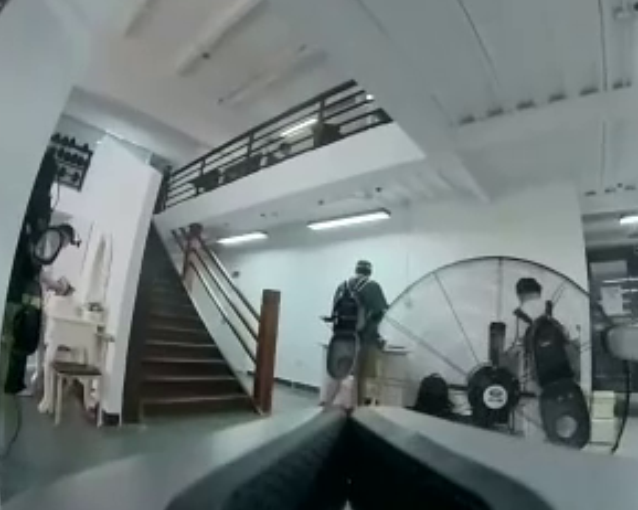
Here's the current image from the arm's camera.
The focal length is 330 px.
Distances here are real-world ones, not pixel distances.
Next, the distance between the spot at pixel <491, 184> and the spot at pixel <409, 224>. Round it.
1.1 meters
between the spot at pixel <524, 102> and the spot at pixel <261, 188> which is further from camera
The spot at pixel <261, 188>
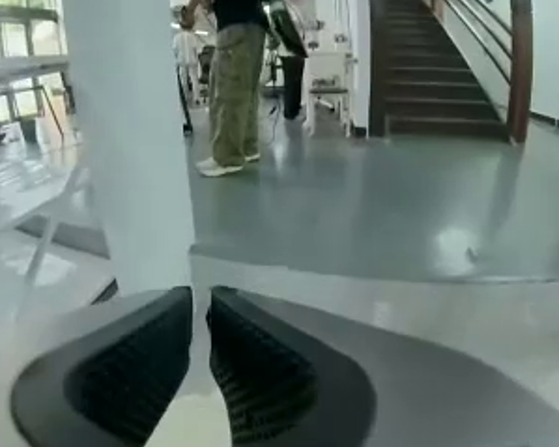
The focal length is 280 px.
Next, the distance between the staircase located at <434, 60> and the spot at pixel <0, 259>. Round it.
4.3 meters
between the staircase located at <434, 60> and the spot at pixel <331, 219> which is further from camera
The staircase located at <434, 60>
